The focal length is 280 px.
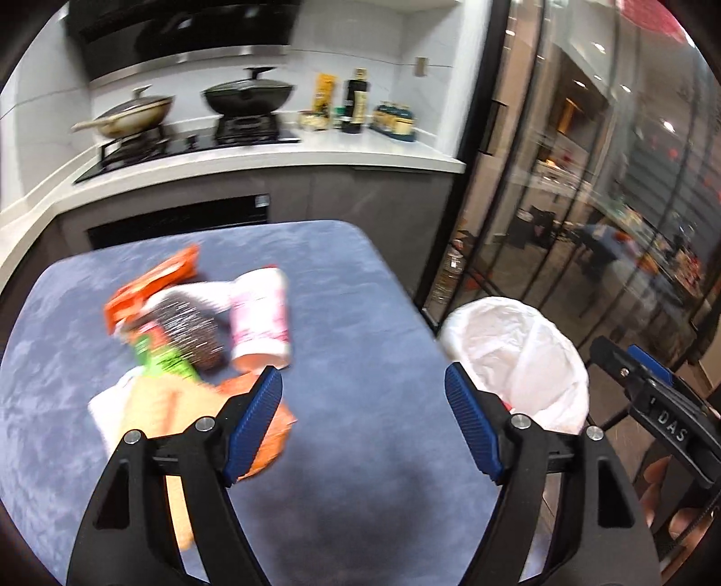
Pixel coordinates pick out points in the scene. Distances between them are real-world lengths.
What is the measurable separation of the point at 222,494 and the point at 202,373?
0.23 meters

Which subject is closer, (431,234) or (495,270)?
(495,270)

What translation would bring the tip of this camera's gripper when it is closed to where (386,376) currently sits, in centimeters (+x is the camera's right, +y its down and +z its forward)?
(2.7, 5.3, 15.1)

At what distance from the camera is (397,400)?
0.26m

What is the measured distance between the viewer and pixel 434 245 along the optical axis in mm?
1091

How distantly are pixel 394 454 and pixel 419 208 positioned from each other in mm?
859

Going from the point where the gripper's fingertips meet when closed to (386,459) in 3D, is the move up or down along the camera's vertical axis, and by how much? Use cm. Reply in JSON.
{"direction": "down", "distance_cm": 11.2}

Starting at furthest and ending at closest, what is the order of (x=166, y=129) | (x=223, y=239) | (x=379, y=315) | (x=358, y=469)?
(x=166, y=129) → (x=223, y=239) → (x=379, y=315) → (x=358, y=469)

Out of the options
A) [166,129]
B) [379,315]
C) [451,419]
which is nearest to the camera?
[451,419]

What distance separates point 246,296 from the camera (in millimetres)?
246

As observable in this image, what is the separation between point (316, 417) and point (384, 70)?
1412mm

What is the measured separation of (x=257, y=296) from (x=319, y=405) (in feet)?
0.38

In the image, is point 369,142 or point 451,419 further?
point 369,142

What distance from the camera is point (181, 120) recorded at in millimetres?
819

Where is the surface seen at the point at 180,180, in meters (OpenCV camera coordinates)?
(-0.462, -0.285, 0.553)

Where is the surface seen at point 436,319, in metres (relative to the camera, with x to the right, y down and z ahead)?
(0.363, 0.130, 1.301)

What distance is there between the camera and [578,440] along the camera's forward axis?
0.197 ft

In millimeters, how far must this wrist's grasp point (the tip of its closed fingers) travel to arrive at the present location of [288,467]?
140

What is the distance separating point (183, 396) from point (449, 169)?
37.32 inches

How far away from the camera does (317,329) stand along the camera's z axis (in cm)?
31.1

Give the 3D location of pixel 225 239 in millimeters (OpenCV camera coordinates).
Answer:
(-224, -89, 415)

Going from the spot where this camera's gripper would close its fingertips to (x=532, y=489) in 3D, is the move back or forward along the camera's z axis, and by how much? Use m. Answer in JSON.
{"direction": "back", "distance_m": 0.087}

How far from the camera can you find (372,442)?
0.22m

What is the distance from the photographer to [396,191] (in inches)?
33.49

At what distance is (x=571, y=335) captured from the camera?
2.034 ft

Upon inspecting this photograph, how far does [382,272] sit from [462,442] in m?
0.26

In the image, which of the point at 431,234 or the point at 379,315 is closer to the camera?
the point at 379,315
